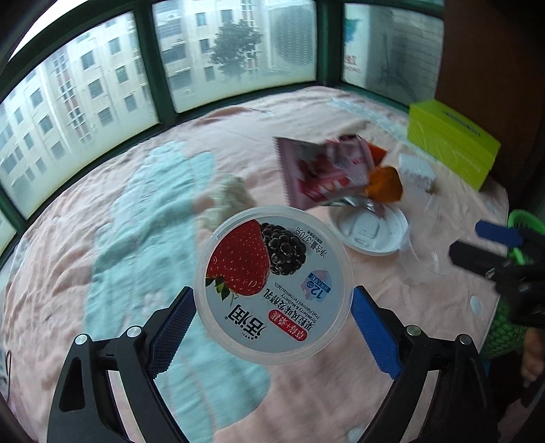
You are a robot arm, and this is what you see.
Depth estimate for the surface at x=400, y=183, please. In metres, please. 0.208
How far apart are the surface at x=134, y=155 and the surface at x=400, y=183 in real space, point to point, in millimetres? 524
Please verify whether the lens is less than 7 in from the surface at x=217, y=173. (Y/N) N
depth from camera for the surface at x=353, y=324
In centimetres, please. 16.0
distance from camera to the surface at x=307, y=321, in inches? 4.0
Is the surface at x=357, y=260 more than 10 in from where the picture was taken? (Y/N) N
